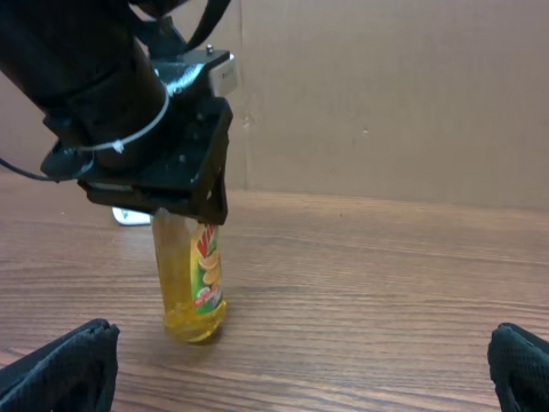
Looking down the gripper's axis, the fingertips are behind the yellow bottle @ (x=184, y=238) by 16.5 centimetres.
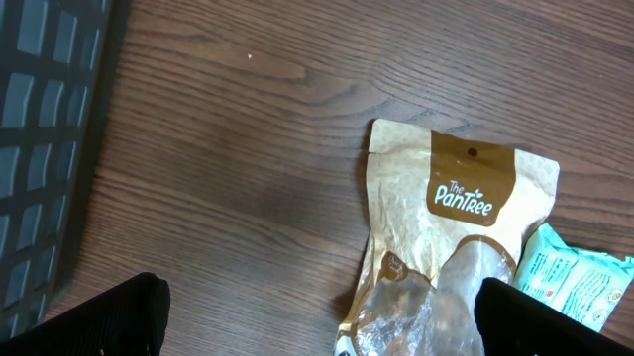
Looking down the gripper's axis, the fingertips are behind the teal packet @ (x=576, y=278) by 11.2 centimetres.
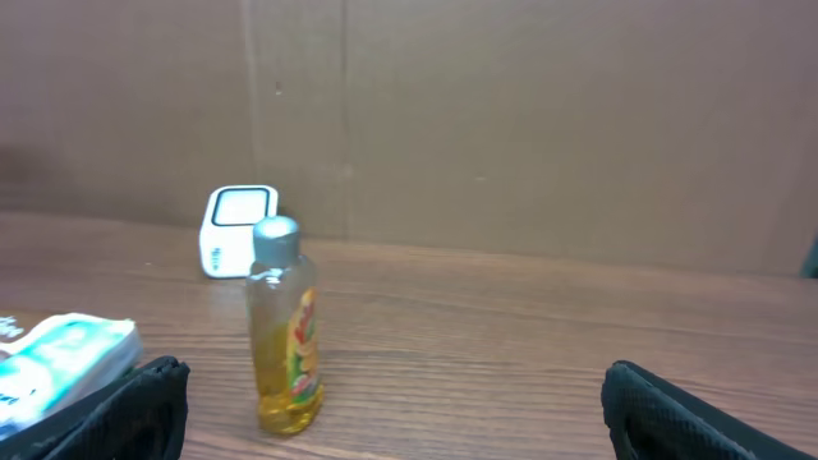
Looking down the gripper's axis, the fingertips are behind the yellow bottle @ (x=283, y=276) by 16.9 centimetres.
